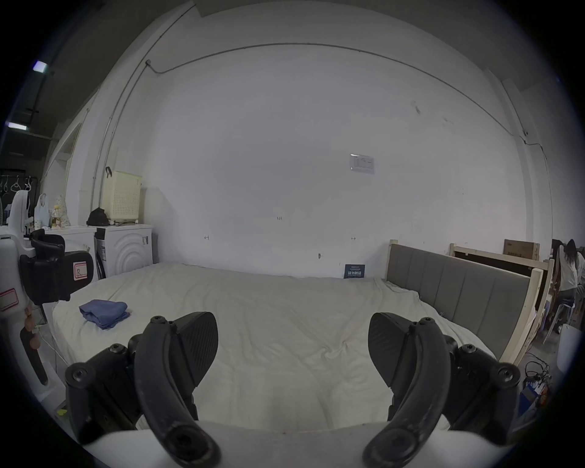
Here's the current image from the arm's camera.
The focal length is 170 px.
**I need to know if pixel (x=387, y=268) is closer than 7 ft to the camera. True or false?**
True

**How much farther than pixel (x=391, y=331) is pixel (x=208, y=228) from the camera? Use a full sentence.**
The depth gap between pixel (x=391, y=331) and the farther pixel (x=208, y=228) is 4.4 ft.

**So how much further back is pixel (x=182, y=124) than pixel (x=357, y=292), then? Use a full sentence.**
The depth offset of pixel (x=182, y=124) relative to pixel (x=357, y=292) is 1.3 ft.

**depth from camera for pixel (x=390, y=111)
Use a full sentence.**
The z-distance from the camera to pixel (x=390, y=111) is 4.2 ft.

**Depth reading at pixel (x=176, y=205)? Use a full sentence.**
Pixel (x=176, y=205) lies at roughly 4.7 ft from the camera.

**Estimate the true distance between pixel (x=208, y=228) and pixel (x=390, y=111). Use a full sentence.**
A string stretched from pixel (x=208, y=228) to pixel (x=390, y=111) would measure 6.9 ft.

